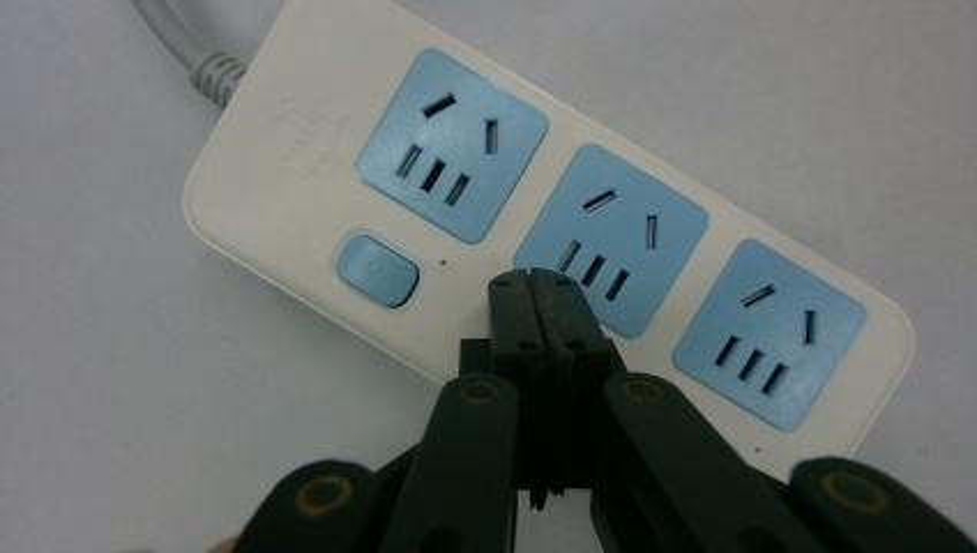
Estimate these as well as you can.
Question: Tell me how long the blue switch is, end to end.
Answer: Approx. 18 millimetres.

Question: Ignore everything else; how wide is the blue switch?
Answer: Approx. 12 millimetres.

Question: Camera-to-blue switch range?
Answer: Approx. 117 millimetres.

